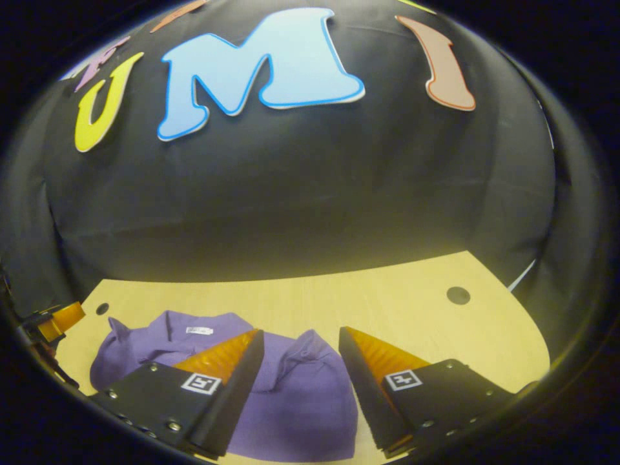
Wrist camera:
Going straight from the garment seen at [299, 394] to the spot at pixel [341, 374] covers 6 cm.
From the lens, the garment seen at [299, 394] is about 18 cm away.
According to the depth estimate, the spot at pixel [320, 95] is 25 cm from the camera.
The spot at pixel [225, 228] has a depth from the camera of 36 cm.
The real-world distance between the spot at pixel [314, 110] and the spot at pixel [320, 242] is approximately 26 cm.
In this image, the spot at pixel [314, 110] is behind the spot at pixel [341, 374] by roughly 6 cm.
